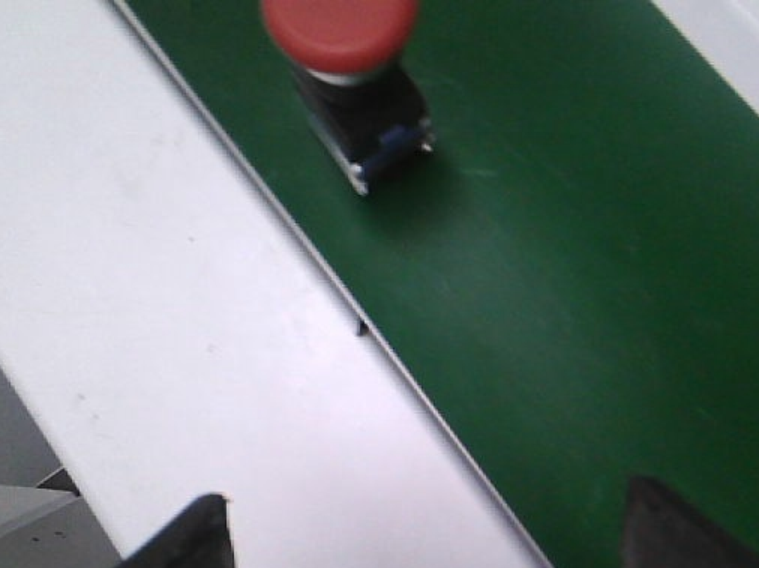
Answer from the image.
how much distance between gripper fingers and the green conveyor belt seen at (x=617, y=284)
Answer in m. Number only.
0.149
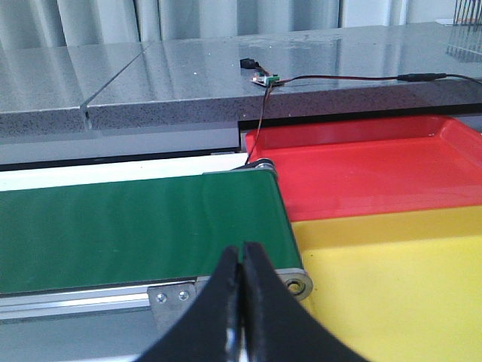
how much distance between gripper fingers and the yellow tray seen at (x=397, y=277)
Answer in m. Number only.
0.270
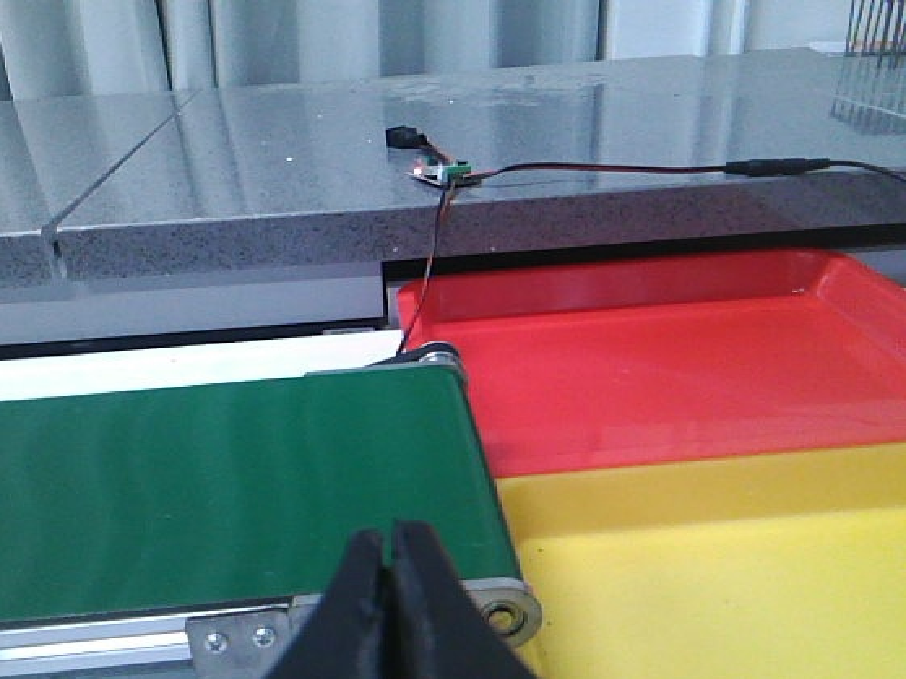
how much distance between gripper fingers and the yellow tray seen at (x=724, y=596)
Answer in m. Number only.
0.270
